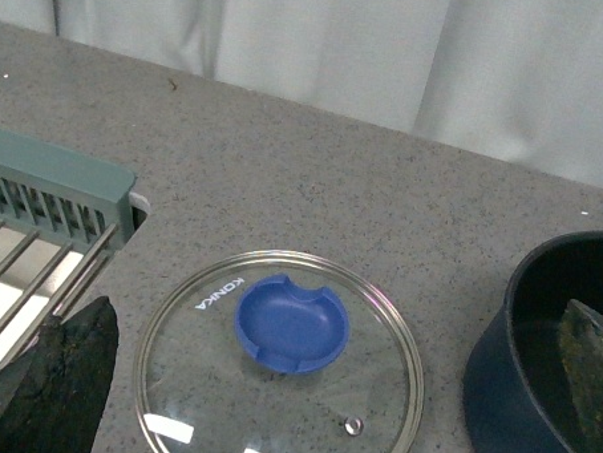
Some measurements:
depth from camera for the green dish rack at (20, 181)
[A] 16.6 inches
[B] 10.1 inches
[A] 16.6 inches
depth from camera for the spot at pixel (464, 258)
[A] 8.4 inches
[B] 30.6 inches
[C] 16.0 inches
[C] 16.0 inches
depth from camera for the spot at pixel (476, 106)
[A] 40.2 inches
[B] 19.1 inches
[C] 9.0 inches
[B] 19.1 inches
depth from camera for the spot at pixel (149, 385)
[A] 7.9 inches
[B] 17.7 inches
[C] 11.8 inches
[C] 11.8 inches
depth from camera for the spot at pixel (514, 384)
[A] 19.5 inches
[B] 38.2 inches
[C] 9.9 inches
[C] 9.9 inches
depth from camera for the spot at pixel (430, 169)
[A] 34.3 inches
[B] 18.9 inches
[B] 18.9 inches
